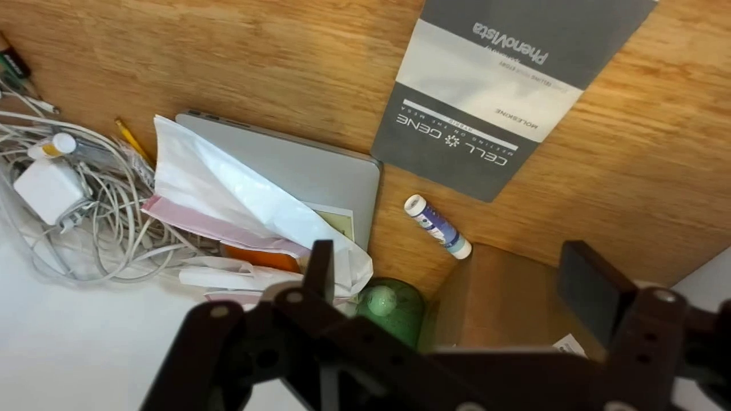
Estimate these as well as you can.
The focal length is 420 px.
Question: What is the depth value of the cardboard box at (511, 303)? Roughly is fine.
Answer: approx. 43 centimeters

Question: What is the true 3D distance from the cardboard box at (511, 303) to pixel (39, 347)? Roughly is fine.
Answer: approx. 63 centimeters

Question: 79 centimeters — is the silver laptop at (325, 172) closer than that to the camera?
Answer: yes

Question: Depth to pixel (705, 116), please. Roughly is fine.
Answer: approx. 30 centimeters

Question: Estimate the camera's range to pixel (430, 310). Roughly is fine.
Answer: approx. 57 centimeters

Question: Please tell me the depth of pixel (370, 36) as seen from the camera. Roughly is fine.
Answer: approx. 32 centimeters

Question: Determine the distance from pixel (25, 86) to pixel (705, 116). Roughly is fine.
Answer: approx. 64 centimeters

